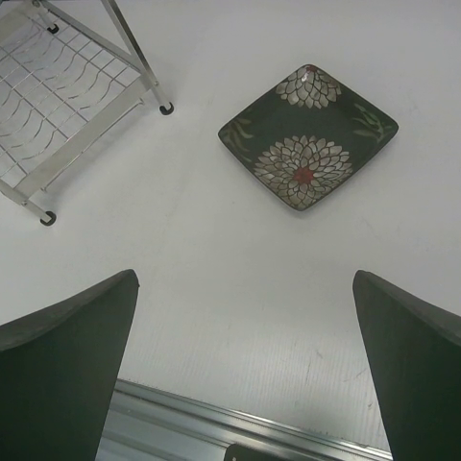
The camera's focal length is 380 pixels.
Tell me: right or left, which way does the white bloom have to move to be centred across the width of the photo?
left
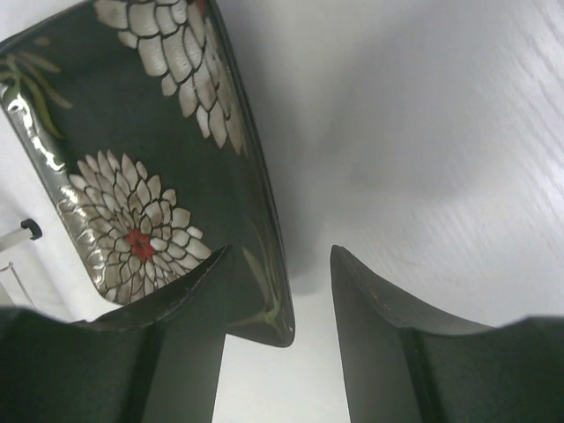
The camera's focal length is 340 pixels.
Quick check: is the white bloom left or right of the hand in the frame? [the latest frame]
left
